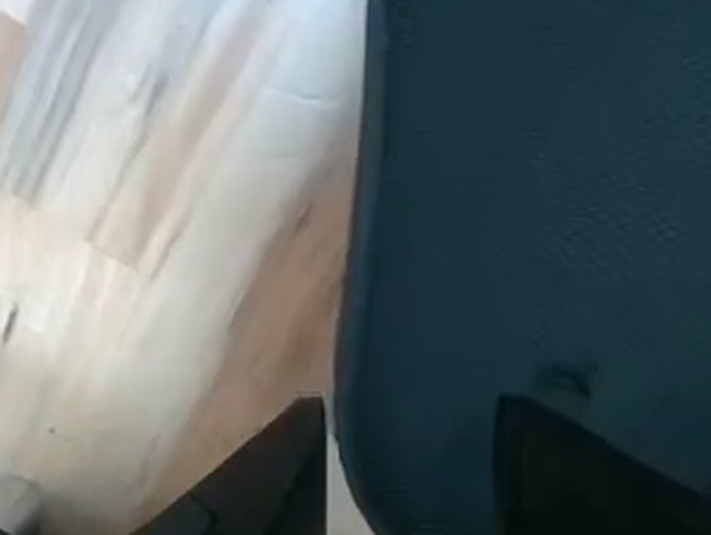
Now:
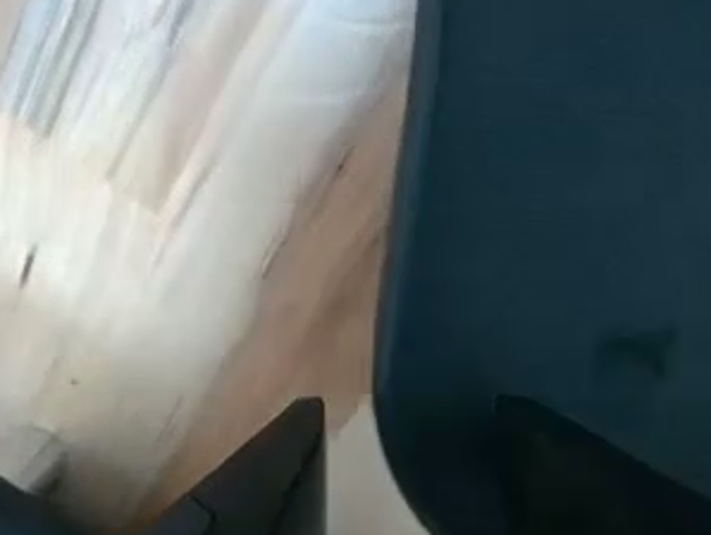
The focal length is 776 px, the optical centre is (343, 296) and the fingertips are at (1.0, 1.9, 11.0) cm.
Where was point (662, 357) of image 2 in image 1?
[588, 384]
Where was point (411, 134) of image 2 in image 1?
[364, 181]
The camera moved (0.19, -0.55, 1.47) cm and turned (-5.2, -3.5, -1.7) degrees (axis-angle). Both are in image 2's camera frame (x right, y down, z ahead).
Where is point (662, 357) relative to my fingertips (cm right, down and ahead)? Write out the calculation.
In image 1: (588, 384)
Lens distortion: small
Corrected for the turn = (588, 384) rotated by (5.2, 3.5, 1.7) degrees = (638, 322)
Disparity in y = 322 − 357 = -35 px
Pixels from centre = 322 − 296 = 26 px
Depth = (focal length × move down − pixels from centre × move ahead) ÷ disparity = (776 × (-0.55) − 26 × 1.47) ÷ (-35) = (-426.8 − 38.22) ÷ (-35) = -465.02 ÷ (-35) = 13.3 cm
Right of the camera = (x − centre x) × depth ÷ focal length = (662 − 343) × 13.3 ÷ 776 = 5.5 cm
Down from the camera = (y − centre y) × depth ÷ focal length = (357 − 296) × 13.3 ÷ 776 = 1.0 cm
Offset = (right, down, depth) − fingertips = (5.5, 1.0, 13.3) − (1.0, 1.9, 11.0) = (4.5, -0.9, 2.3) cm
Is that point where the fingertips would close? no
